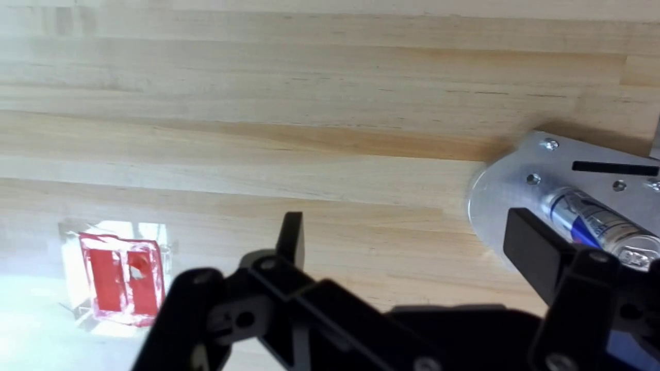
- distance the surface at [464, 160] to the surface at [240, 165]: 0.30 meters
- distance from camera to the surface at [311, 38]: 0.47 meters
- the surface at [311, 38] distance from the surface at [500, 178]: 0.29 meters
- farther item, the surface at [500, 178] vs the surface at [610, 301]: the surface at [500, 178]
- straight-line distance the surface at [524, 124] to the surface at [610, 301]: 0.43 meters
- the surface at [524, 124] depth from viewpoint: 0.47 meters
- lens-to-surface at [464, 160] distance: 0.49 meters
